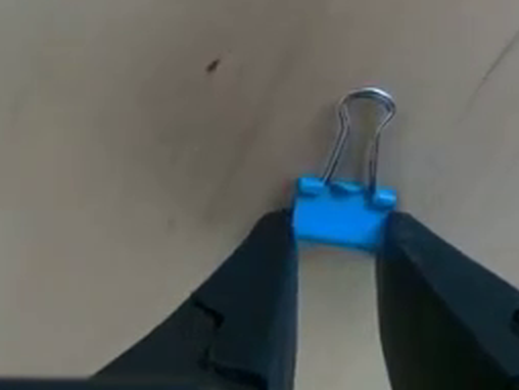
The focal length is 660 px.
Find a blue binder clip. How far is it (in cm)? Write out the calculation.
Position in the image: (342, 209)
Endpoints: (337, 246), (363, 89)
Size in pixels = √((363 − 337)² + (246 − 89)²) = 159 px
Actual size ≈ 2.4 cm
Depth = focal length × actual size / size in pixels = 660 × 2.4 / 159 = 10.0 cm
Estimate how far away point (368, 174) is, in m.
0.10
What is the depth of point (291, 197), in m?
0.10
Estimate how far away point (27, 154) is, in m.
0.10
